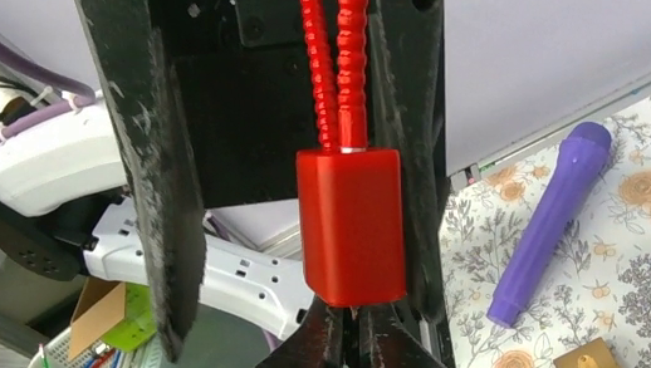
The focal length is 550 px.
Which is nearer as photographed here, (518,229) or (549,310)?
(549,310)

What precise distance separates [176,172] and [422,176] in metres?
0.06

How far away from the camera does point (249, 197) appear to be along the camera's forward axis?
184mm

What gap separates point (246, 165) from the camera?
18.0 centimetres

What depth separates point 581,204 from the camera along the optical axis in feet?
1.76

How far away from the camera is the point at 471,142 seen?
75.0 cm

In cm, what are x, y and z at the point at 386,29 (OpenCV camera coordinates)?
(1.5, -3.6, 13.1)

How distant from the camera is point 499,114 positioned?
28.38 inches

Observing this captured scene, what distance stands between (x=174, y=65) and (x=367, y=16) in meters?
0.06

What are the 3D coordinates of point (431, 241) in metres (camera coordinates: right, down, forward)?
(0.023, 0.013, 0.117)

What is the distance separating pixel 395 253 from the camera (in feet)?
0.36

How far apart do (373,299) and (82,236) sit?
404 millimetres

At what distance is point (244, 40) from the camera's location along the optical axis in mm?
160

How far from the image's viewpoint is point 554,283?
50.7 cm

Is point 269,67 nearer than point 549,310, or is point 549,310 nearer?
point 269,67

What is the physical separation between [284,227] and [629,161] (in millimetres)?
498

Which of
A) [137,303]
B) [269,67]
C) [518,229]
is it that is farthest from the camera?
[137,303]

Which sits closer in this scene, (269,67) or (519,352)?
(269,67)

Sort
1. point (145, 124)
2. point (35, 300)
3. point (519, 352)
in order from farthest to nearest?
point (35, 300) → point (519, 352) → point (145, 124)

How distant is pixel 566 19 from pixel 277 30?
577 millimetres

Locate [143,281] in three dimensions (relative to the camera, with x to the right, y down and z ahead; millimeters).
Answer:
(-155, 84, 468)

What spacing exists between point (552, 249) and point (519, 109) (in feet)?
0.85

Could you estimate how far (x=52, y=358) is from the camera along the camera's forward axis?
1239 millimetres
